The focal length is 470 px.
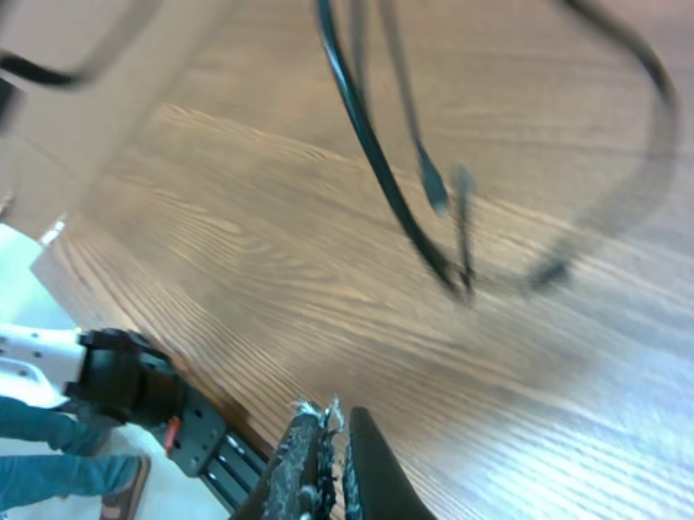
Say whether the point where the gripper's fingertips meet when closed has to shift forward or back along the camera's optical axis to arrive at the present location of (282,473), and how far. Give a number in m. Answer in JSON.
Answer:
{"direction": "back", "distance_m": 0.029}

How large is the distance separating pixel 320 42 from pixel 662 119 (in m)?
0.56

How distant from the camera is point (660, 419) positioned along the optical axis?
0.37m

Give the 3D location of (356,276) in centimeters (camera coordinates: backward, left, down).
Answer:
(-55.6, -1.1, 2.0)

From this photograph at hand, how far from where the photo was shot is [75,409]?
0.44m

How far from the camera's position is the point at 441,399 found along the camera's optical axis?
446 millimetres

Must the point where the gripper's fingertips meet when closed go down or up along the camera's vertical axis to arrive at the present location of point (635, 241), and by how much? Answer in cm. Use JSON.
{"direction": "up", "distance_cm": 5.1}

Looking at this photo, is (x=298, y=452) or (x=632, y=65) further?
(x=632, y=65)

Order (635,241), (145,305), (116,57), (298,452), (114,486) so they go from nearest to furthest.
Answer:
1. (298,452)
2. (635,241)
3. (145,305)
4. (116,57)
5. (114,486)

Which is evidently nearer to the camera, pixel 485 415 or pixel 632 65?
pixel 485 415

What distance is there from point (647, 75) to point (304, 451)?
603 millimetres

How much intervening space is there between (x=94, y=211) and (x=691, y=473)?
959mm

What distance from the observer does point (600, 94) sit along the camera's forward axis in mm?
529

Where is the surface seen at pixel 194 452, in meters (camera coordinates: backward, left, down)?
(-0.508, 0.166, 0.210)

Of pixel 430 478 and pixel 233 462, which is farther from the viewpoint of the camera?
pixel 233 462

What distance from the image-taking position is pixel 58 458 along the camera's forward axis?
149.4cm

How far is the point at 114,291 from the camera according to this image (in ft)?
2.46

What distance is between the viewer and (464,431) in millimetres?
424

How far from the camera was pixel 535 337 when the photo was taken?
0.44 m

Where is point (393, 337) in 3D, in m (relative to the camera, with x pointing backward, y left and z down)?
(-0.499, -0.050, 0.082)

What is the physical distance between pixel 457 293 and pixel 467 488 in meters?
0.18

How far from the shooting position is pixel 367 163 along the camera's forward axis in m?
0.64

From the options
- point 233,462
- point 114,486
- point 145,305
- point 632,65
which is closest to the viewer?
point 233,462

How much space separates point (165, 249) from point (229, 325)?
0.716 ft

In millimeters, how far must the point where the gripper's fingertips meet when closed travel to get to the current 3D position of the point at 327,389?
423

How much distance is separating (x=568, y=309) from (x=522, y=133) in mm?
227

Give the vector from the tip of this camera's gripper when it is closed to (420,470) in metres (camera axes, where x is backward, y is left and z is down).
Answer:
(-0.330, -0.067, 0.156)
